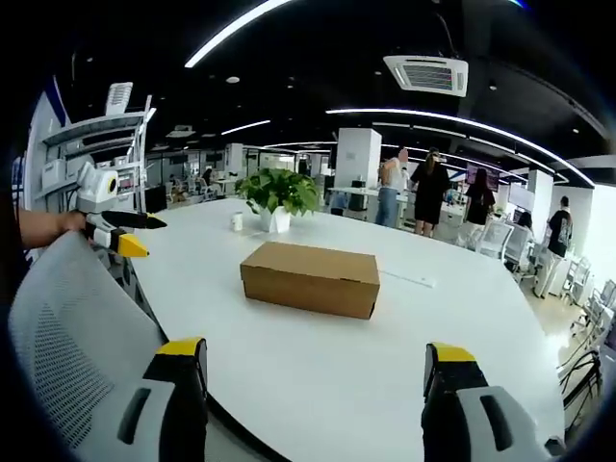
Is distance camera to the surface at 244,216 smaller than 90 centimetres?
No.
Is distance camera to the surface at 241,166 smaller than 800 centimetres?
Yes.
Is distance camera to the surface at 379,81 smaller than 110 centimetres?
No.
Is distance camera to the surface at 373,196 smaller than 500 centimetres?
Yes.
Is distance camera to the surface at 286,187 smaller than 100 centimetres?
Yes.
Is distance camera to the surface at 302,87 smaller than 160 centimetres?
No.
